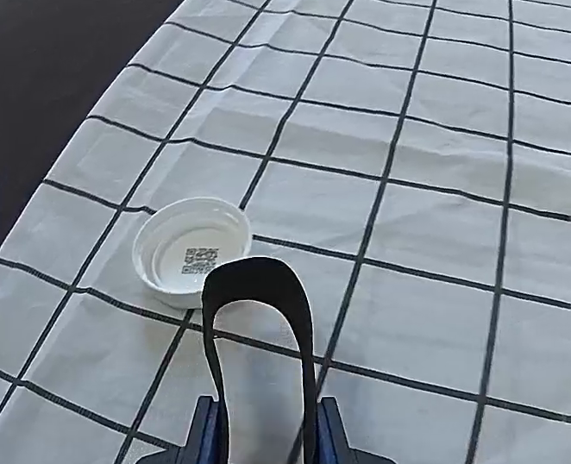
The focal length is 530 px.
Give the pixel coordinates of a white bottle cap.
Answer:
(x=191, y=255)
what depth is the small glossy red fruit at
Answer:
can't see any small glossy red fruit
